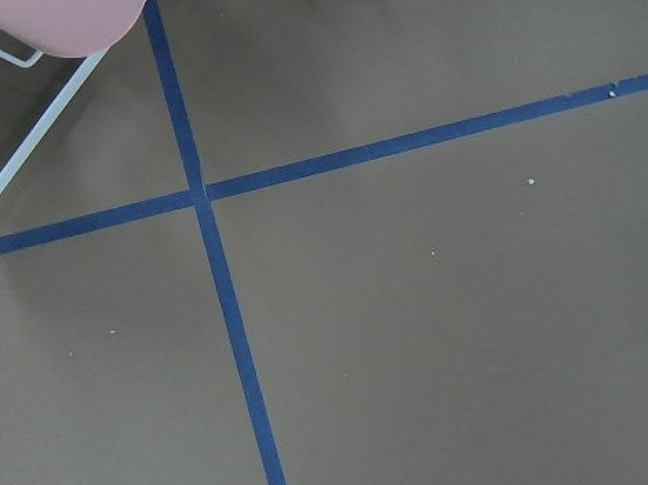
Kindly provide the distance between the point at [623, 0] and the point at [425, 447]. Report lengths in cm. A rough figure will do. 31
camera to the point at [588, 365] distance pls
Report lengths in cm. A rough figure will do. 39
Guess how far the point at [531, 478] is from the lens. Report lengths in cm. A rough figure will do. 39
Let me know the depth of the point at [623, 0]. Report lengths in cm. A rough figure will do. 40
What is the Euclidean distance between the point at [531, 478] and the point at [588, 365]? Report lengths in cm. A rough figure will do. 8
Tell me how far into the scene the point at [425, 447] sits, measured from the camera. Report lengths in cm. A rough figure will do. 39
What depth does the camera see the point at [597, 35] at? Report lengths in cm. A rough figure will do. 40
